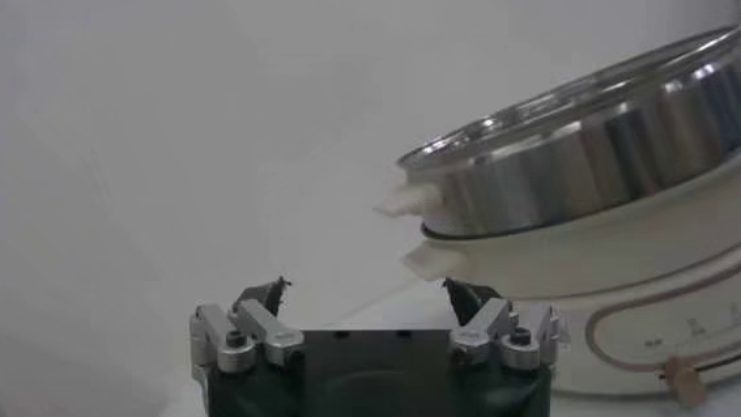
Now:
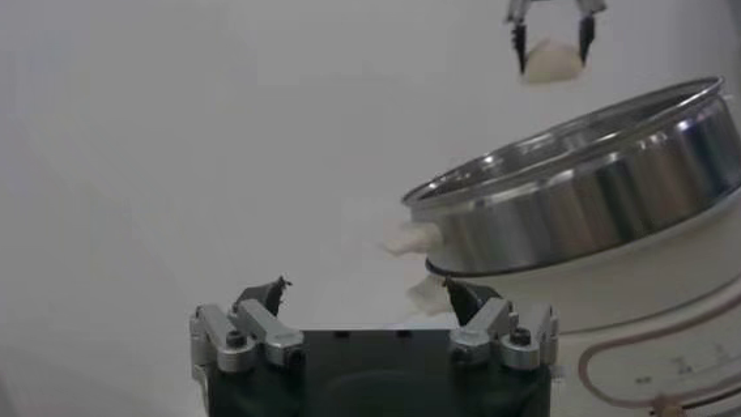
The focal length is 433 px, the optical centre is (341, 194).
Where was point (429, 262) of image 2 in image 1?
[425, 227]
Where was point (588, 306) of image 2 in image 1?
[596, 267]
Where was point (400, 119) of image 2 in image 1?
[392, 89]
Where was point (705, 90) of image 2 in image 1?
[724, 36]
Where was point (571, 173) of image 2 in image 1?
[579, 125]
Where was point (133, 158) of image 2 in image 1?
[113, 130]
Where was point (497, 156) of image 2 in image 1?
[497, 119]
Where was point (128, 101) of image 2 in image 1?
[106, 69]
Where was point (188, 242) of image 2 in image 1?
[173, 217]
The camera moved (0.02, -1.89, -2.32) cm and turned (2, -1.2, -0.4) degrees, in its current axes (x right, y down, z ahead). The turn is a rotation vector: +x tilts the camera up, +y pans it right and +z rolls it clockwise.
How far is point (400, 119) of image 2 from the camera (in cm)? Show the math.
Match in image 1: (392, 89)
Lens distortion: small
Without the rotation = (392, 89) rotated by (-2, 1.2, 0.4) degrees = (401, 105)
Shift in y = 105 - 119 = -14 px
Pixels from centre = 105 - 194 = -89 px
Depth = (focal length * move down - pixels from centre * move ahead) / shift = (433 * (-1.89) - (-89) * (-2.32)) / (-14) = (-818.37 - 206.48) / (-14) = -1024.85 / (-14) = 73.2 cm
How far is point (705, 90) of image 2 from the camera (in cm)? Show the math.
Match in image 1: (724, 36)
Lens distortion: small
Without the rotation = (724, 36) rotated by (-2, 1.2, 0.4) degrees = (737, 53)
Shift in y = 53 - 90 = -37 px
Pixels from centre = 53 - 194 = -141 px
Depth = (focal length * move down - pixels from centre * move ahead) / shift = (433 * (-1.89) - (-141) * (-2.32)) / (-37) = (-818.37 - 327.12) / (-37) = -1145.49 / (-37) = 31.0 cm
